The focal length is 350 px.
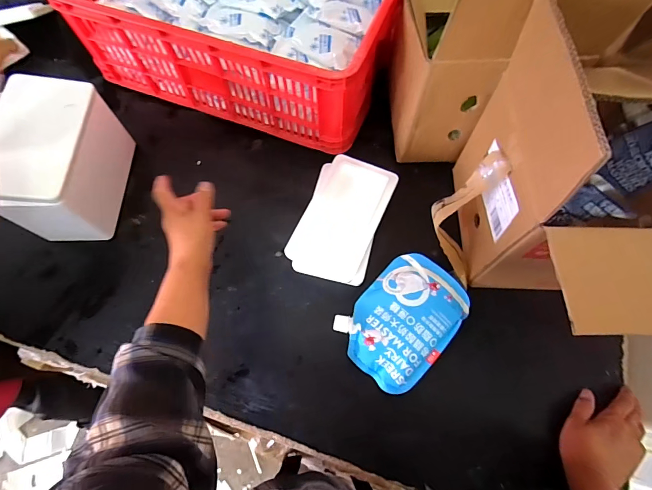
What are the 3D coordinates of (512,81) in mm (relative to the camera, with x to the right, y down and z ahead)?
(234, -205, 440)

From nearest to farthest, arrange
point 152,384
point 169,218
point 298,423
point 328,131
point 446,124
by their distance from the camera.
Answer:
1. point 152,384
2. point 169,218
3. point 298,423
4. point 446,124
5. point 328,131

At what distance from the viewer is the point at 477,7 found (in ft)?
1.309

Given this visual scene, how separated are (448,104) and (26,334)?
2.544 ft

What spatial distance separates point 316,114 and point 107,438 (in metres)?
0.541

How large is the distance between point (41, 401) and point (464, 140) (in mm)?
1097

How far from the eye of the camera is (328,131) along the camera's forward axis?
650mm

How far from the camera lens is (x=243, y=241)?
2.065 feet

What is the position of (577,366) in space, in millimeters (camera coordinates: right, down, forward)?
(382, 184, 534)

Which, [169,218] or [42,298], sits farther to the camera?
[42,298]

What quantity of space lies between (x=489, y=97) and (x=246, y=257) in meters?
0.463

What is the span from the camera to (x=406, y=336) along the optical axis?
0.532 metres

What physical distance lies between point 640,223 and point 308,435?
620 mm

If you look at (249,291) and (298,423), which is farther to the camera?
(249,291)

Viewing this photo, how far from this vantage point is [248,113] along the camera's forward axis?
700 mm

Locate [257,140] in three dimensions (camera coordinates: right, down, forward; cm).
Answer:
(-14.0, -21.4, 71.9)

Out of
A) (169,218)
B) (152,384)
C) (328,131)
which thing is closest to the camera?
(152,384)

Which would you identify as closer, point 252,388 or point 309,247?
point 252,388

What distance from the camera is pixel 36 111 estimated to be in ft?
1.802

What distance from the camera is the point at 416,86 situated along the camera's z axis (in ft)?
1.750

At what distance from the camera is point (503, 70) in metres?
0.476

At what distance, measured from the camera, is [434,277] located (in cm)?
55.9

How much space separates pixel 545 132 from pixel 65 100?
0.684 metres
